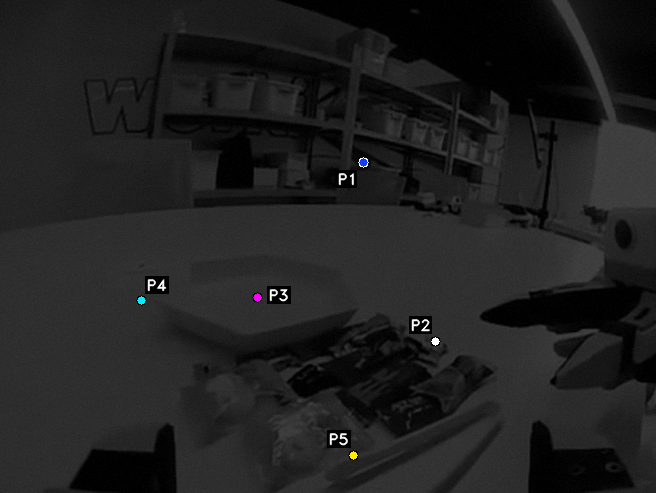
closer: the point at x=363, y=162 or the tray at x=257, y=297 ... The tray at x=257, y=297.
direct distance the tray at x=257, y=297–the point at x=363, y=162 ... 3162 millimetres.
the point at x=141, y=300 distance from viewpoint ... 345 millimetres.
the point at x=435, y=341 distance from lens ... 299 millimetres.
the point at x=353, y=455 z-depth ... 153 millimetres.
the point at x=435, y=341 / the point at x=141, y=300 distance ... 335 millimetres.
